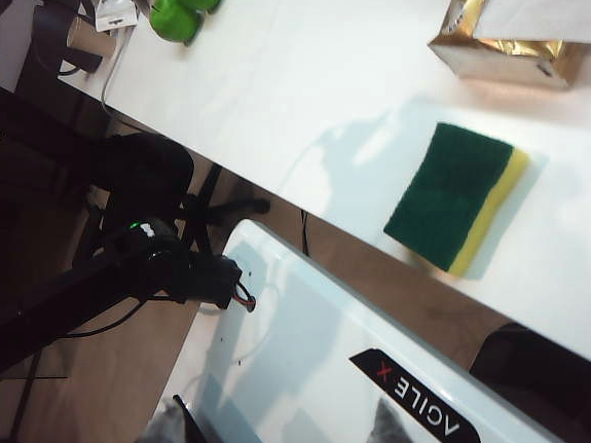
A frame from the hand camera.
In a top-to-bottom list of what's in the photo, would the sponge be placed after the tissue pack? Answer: yes
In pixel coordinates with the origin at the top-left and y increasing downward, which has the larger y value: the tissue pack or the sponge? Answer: the sponge
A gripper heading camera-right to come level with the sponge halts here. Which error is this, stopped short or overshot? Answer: stopped short
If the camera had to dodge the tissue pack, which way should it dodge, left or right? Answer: left
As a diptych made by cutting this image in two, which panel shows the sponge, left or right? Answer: right
